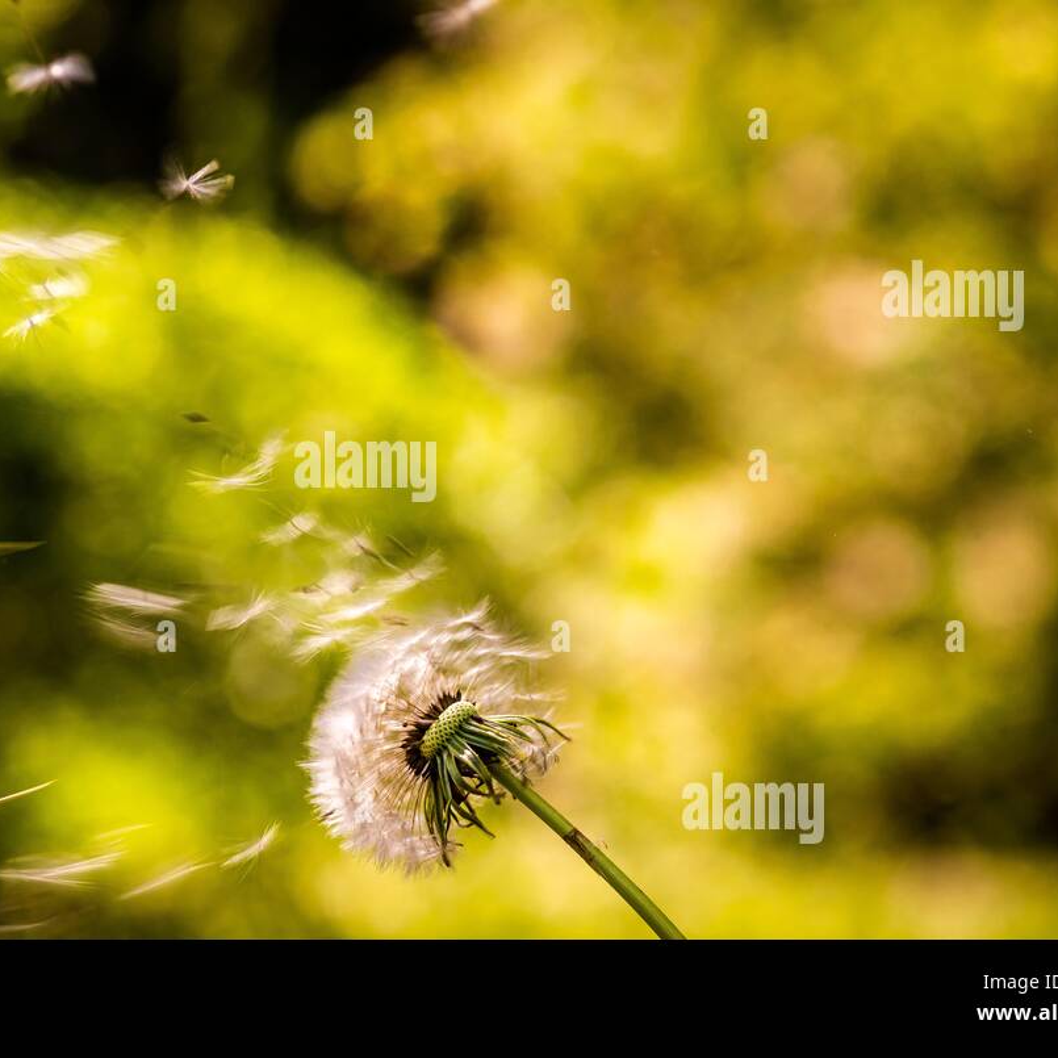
1. Could you tell me how far apart the spot at (559, 247) and the white dandelion seed seen at (398, 723) really are?
A) 10.6cm B) 17.8cm C) 29.8cm
A
2. distance camera the spot at (1008, 814)
A) 23.0cm B) 5.9cm C) 11.6cm D) 3.0cm
A
3. Depth-wise, the spot at (217, 657) or the green stem seen at (586, 852): which comes first?
A) the green stem seen at (586, 852) B) the spot at (217, 657)
A
4. Tell me if the white dandelion seed seen at (398, 723) is beyond 9cm from the camera.
A) Yes B) No
A
